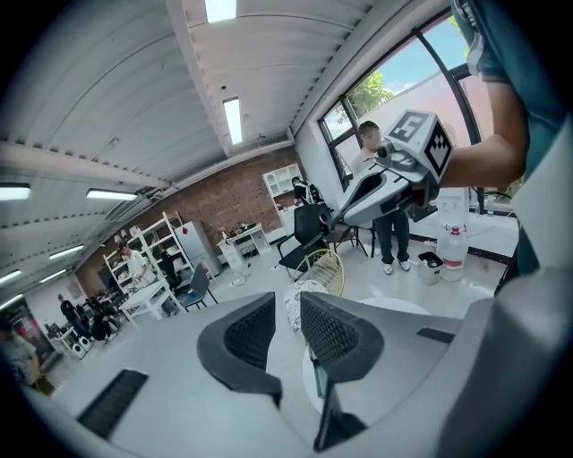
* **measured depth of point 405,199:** 0.21 m.
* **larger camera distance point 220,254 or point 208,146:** Point 220,254.
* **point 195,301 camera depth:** 2.23 m.
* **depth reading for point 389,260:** 2.07 m.
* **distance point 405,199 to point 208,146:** 5.38 m.
